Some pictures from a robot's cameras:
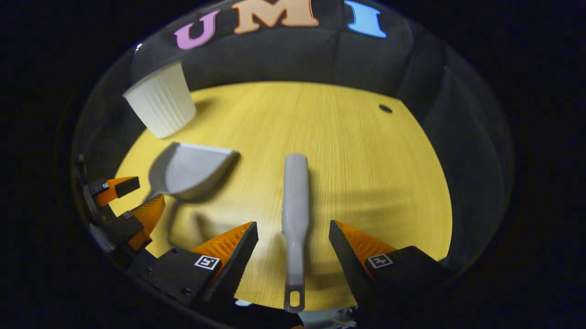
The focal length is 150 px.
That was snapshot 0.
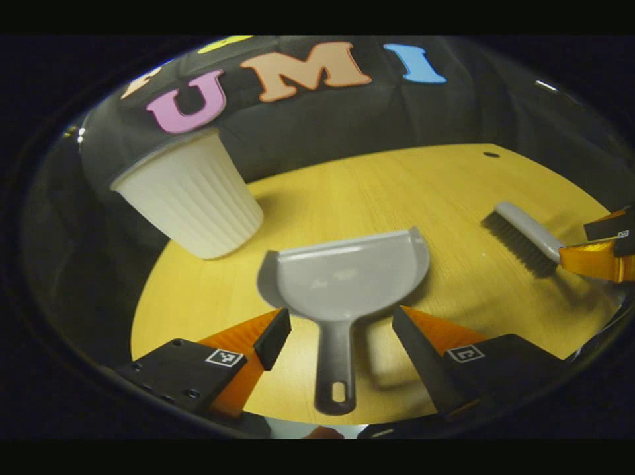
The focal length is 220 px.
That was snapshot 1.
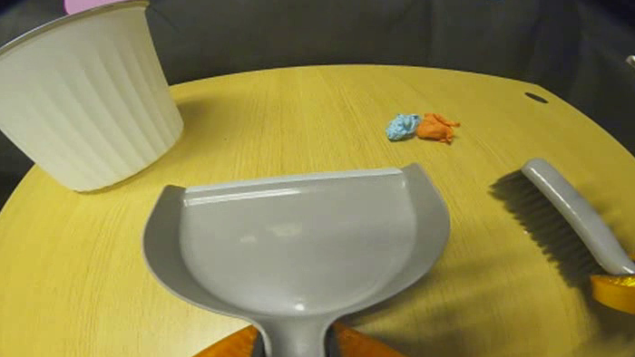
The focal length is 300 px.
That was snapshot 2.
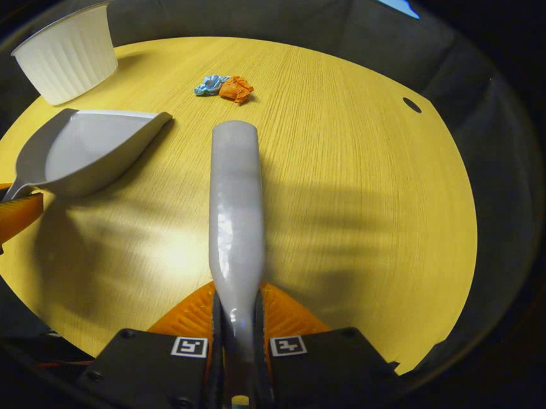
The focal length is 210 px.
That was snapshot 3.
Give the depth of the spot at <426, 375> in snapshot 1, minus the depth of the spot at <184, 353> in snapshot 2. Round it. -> -0.05 metres
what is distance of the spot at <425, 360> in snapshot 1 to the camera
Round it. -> 0.08 metres
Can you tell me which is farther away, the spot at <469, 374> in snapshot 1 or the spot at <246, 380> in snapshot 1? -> the spot at <246, 380> in snapshot 1
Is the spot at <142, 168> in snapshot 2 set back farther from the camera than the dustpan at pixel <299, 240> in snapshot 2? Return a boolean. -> true
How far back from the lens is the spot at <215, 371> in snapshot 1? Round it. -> 0.06 metres
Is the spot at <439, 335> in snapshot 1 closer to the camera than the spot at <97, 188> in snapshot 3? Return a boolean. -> true
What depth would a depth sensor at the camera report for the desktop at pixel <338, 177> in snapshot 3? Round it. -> 0.19 metres
